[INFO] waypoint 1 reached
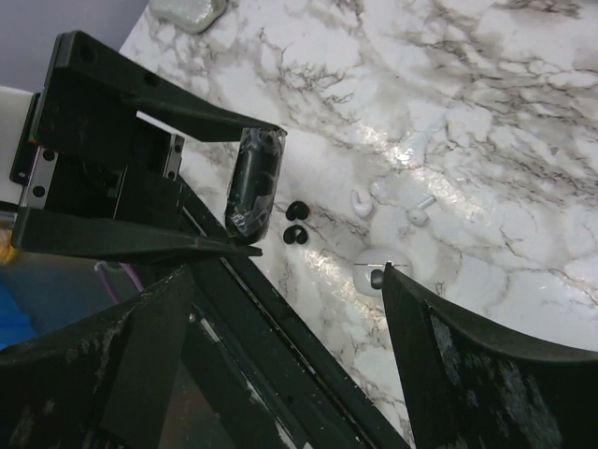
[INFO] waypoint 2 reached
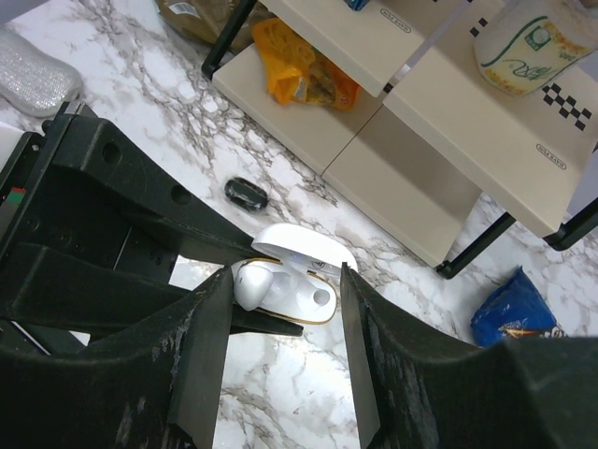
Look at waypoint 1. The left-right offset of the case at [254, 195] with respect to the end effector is 0.7 inches left.
